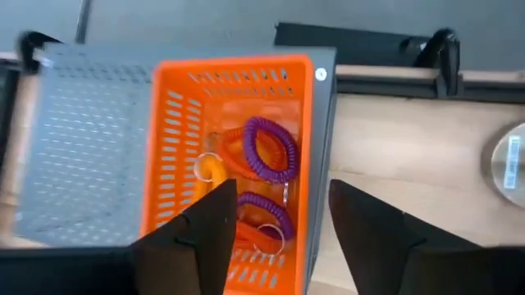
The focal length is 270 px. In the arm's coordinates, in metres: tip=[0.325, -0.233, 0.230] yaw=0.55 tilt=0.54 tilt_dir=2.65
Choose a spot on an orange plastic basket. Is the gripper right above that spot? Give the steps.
Orange plastic basket: at (214, 91)
Where the gripper would land: (306, 184)
Offset right in the picture ≈ -0.081 m
Offset up in the picture ≈ 0.077 m
Picture right, in the arm's axes = (cos(yaw), sin(yaw)) = (cos(0.55), sin(0.55)) = (0.853, 0.523)
Picture up, in the arm's axes = (-sin(yaw), cos(yaw)) = (-0.523, 0.853)
Move = offset right · picture right + offset up · picture up = -0.081 · (0.853, 0.523) + 0.077 · (-0.523, 0.853) = (-0.109, 0.023) m
Goal = tip + move = (0.325, -0.233) + (-0.109, 0.023) = (0.216, -0.210) m
Length of the move = √((-0.109)² + 0.023²) = 0.111 m
Lined up (within 0.02 m)? 0.111 ≥ 0.02, so no
